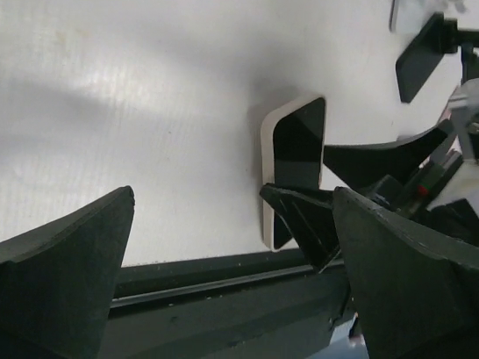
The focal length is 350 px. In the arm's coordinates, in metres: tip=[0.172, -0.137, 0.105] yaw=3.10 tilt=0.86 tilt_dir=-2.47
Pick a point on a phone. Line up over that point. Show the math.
Phone: at (293, 128)
Where the gripper would land: (132, 138)
Offset right in the picture ~ 0.134 m
Offset up in the picture ~ -0.015 m, ignoring height (the point only appears above the landing spot because of the viewpoint)
Picture right, in the arm's axes = (cos(yaw), sin(yaw)) = (cos(3.10), sin(3.10)) = (-0.999, 0.042)
Picture up, in the arm's axes = (-sin(yaw), cos(yaw)) = (-0.042, -0.999)
Move = offset right * picture right + offset up * picture up = 0.134 * (-0.999, 0.042) + (-0.015) * (-0.042, -0.999) = (-0.133, 0.021) m
New position = tip + move = (0.172, -0.137) + (-0.133, 0.021) = (0.039, -0.116) m
Length of the move = sqrt((-0.133)**2 + 0.021**2) = 0.135 m
Already lined up (within 0.02 m)? 0.135 >= 0.02, so no
